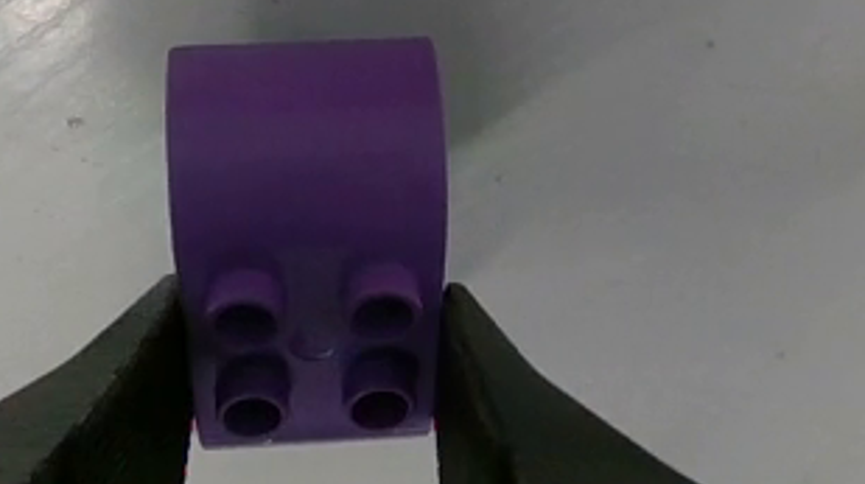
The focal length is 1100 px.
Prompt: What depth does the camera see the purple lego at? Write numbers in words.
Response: One hundred twenty-two millimetres.

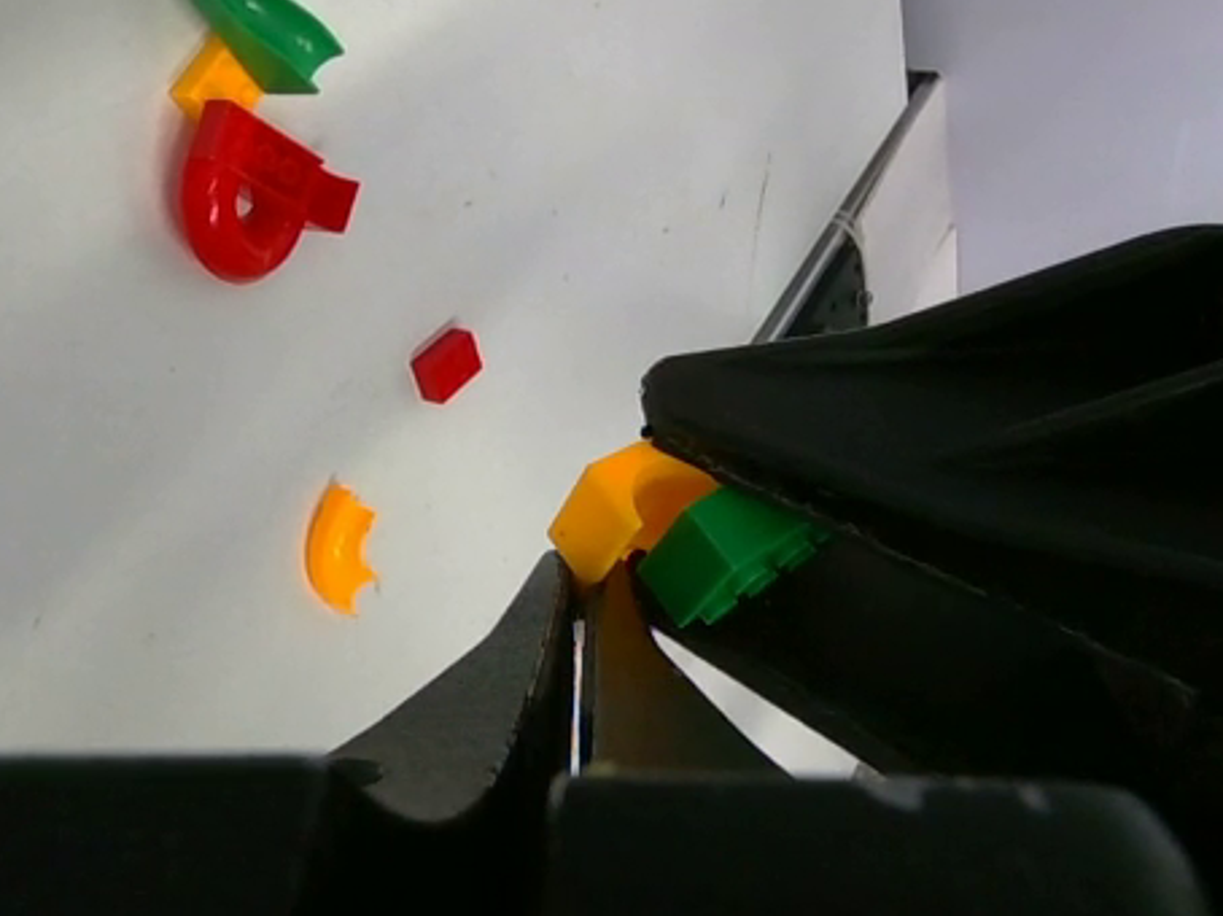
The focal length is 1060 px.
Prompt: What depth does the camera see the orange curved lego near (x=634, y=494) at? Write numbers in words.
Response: One hundred twenty-four millimetres.

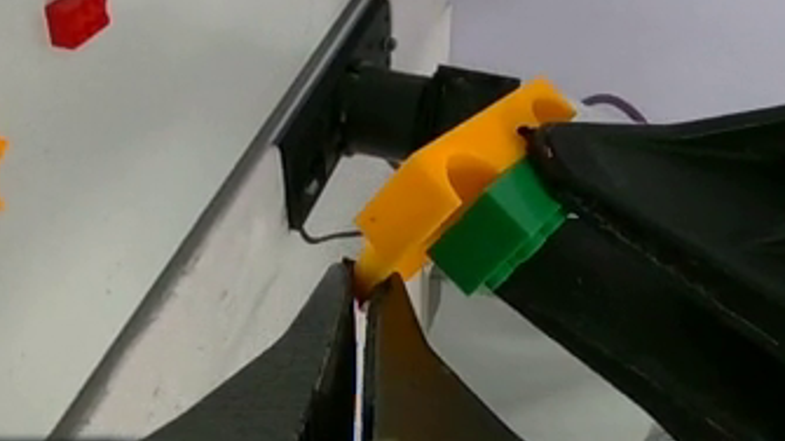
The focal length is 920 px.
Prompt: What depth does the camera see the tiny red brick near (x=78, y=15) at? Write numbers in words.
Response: Three hundred thirty-two millimetres.

